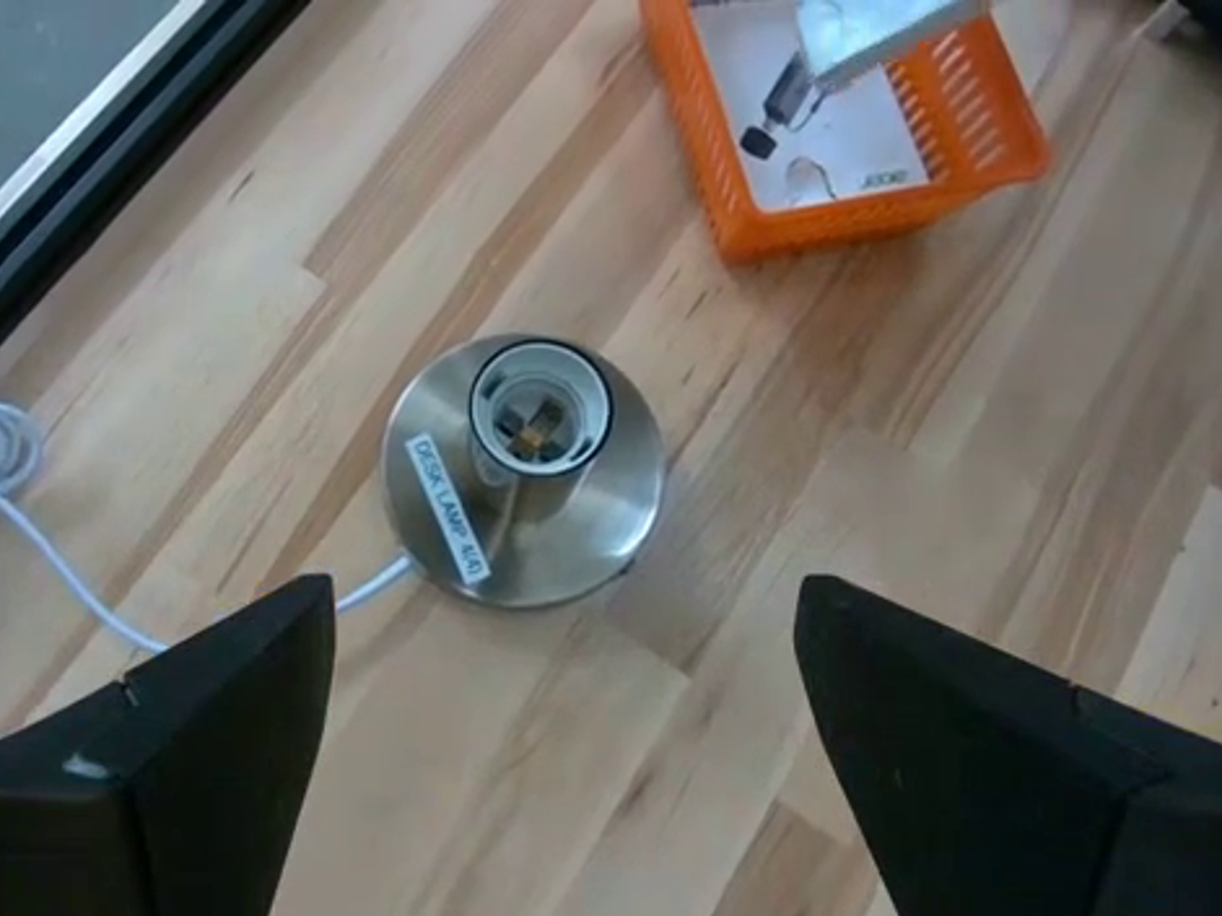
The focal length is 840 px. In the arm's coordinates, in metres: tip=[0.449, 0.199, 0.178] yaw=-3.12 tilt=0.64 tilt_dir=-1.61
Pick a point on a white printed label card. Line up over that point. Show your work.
White printed label card: pixel (815, 118)
Going straight down, the gripper lands at: (516, 688)
Offset right in the image ≈ 0.118 m
Offset up in the image ≈ 0.219 m
Image right, in the arm's axes = (cos(yaw), sin(yaw)) = (cos(-3.12), sin(-3.12)) = (-1.000, -0.022)
Image up, in the arm's axes = (-sin(yaw), cos(yaw)) = (0.022, -1.000)
Move = offset right × image right + offset up × image up = 0.118 × (-1.000, -0.022) + 0.219 × (0.022, -1.000) = (-0.113, -0.222) m
Goal = tip + move = (0.449, 0.199) + (-0.113, -0.222) = (0.336, -0.023) m
Length of the move = √((-0.113)² + (-0.222)²) = 0.249 m
Lined up before the move (within 0.02 m)? 0.249 ≥ 0.02, so no
